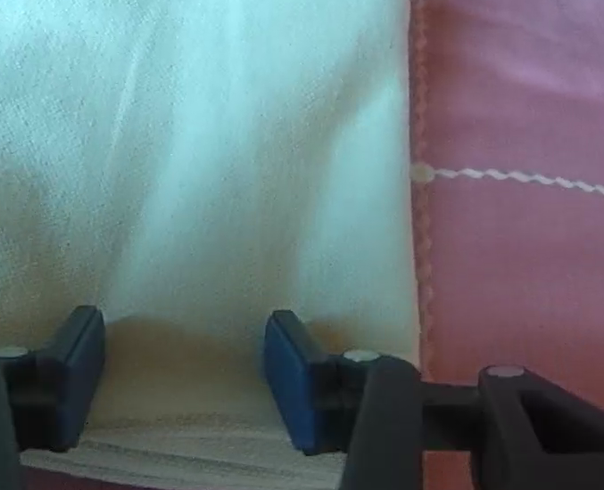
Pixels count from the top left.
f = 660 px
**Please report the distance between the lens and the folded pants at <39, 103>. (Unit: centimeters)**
Somewhere near 19.2 cm.

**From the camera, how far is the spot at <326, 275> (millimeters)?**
Somewhere near 185 mm.

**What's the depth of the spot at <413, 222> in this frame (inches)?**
Depth: 8.2 in.

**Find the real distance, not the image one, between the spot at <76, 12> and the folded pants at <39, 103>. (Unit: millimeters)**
It comes to 37 mm.

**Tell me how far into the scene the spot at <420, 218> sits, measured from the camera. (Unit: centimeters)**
21.0 cm, roughly.

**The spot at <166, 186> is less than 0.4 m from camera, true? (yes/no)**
Yes.

